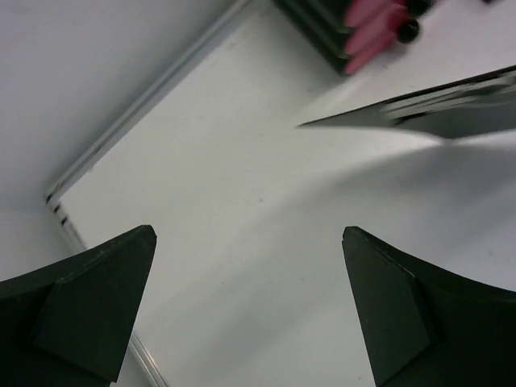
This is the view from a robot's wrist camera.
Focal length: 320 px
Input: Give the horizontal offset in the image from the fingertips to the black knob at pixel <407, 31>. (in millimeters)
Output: Right by 193 millimeters.
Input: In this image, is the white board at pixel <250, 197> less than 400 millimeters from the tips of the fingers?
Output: Yes.
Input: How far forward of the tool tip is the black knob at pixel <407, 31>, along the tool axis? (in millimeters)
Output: 331 millimeters.
